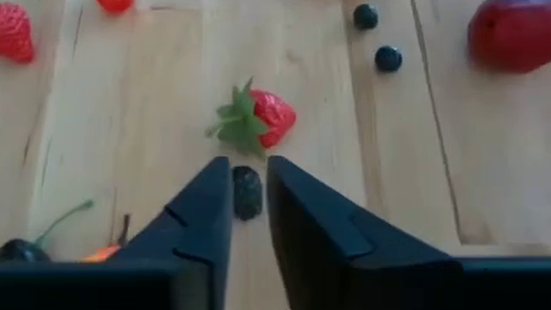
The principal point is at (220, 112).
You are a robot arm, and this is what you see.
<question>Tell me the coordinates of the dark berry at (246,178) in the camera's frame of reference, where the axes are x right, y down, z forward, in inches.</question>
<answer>(0.6, 1.3, 8.2)</answer>
